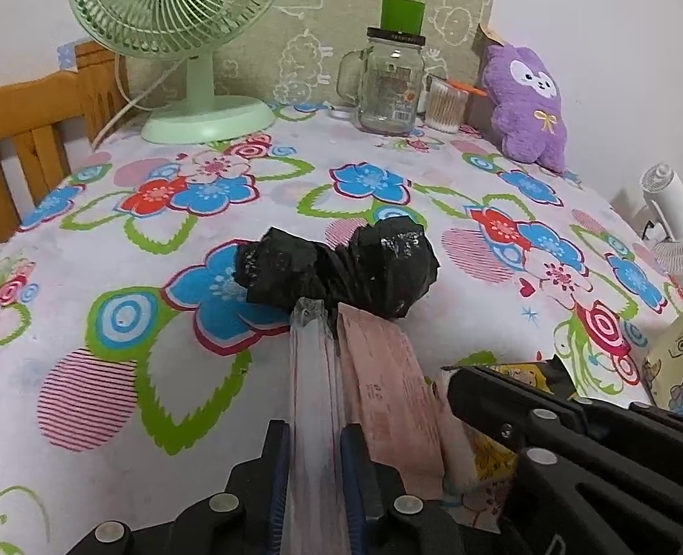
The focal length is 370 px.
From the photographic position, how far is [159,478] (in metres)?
0.118

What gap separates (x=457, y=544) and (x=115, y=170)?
0.403m

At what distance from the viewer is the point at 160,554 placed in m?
0.053

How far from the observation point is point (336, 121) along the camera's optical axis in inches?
18.61

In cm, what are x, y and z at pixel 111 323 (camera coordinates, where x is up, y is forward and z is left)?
(-2.1, 17.4, 12.5)

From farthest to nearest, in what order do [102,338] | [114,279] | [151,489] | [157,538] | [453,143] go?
[453,143], [114,279], [102,338], [151,489], [157,538]

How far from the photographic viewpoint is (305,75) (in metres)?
0.517

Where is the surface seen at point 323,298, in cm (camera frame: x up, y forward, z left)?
(-1.0, 18.0, 0.9)

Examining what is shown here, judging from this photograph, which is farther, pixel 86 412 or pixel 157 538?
pixel 86 412

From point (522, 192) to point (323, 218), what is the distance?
0.251m

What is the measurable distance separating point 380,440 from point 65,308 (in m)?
0.191

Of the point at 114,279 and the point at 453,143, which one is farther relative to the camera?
the point at 453,143

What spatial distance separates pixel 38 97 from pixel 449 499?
70.2 cm

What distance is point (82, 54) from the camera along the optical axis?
37.6 centimetres

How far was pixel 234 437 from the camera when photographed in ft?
0.453

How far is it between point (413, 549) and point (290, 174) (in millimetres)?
313

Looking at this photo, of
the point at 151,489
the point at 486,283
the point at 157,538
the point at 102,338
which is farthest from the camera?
the point at 486,283

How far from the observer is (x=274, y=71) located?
503mm

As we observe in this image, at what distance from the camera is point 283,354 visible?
174 mm

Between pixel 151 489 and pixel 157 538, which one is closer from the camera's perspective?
pixel 157 538

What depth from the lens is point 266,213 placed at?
27.1 centimetres

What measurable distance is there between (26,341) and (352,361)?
0.185m

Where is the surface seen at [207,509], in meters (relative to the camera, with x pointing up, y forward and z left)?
(-0.049, 0.065, 0.029)
